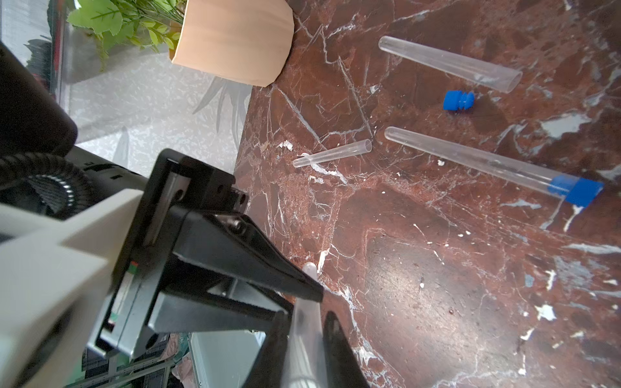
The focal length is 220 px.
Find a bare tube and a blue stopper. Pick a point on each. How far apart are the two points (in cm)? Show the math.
Bare tube: pixel (496, 77), depth ≈ 18.2 cm
Blue stopper: pixel (458, 100), depth ≈ 19.3 cm
Difference in the image plane ≈ 2.8 cm
Depth difference = 19.3 - 18.2 = 1.1 cm
Straight-line distance = √(difference in the image plane² + depth difference²) = √(2.8² + 1.1²) = 3.0 cm
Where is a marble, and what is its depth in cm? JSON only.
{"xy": [471, 278], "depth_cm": 18.8}
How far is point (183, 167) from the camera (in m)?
0.11
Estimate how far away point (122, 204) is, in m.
0.09
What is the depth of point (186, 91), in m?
0.53
